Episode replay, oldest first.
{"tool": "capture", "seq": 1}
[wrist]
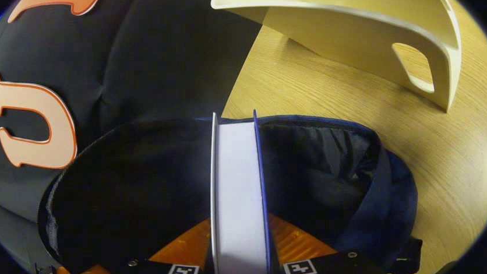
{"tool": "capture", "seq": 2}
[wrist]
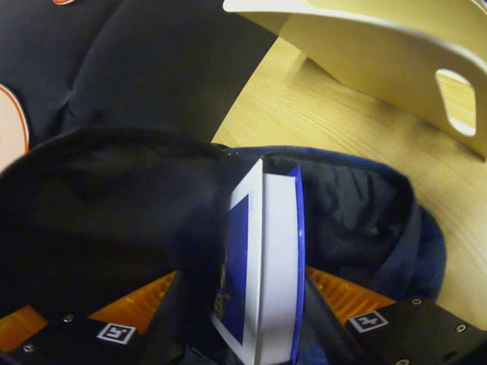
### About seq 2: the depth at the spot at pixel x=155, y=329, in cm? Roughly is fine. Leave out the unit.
7

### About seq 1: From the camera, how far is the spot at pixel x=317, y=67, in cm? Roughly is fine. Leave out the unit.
24

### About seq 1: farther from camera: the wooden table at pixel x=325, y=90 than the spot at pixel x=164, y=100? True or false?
false

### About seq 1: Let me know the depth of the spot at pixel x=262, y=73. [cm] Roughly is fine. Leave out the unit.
35

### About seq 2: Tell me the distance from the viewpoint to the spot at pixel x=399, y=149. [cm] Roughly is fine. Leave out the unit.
17

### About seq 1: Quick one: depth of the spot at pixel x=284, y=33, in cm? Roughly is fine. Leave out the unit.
19

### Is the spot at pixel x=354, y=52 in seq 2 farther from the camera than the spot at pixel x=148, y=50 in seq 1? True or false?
false

